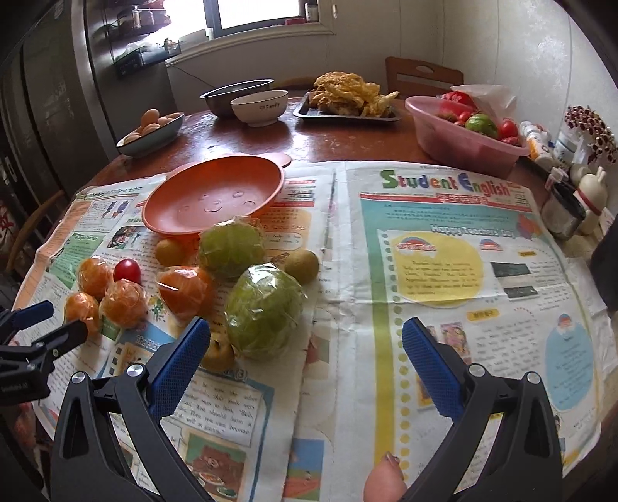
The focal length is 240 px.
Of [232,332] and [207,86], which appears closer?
[232,332]

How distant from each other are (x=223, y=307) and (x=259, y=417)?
0.270 ft

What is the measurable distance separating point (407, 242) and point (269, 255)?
11.5cm

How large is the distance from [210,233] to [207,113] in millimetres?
637

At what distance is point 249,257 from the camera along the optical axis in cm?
15.8

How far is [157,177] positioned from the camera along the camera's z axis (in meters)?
0.30

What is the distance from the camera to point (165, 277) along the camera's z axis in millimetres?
133

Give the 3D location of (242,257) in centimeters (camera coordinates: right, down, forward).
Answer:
(-4.3, 0.2, 15.5)

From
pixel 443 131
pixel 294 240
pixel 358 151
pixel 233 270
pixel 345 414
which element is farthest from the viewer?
pixel 358 151

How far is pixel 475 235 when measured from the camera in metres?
0.19

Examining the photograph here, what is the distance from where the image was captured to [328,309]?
6.12 inches

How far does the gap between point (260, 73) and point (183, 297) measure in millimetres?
1301

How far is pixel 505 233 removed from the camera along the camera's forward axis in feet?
0.62

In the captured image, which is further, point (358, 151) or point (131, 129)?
point (131, 129)

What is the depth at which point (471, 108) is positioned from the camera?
0.961 ft

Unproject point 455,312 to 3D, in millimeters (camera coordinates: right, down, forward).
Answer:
(108, 41, 143)

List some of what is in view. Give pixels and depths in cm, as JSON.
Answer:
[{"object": "plate", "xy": [213, 199], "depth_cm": 24.5}, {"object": "large green wrapped fruit", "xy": [265, 309], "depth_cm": 11.7}, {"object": "small brown fruit", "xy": [218, 353], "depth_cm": 11.9}]

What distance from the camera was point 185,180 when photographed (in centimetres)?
25.3
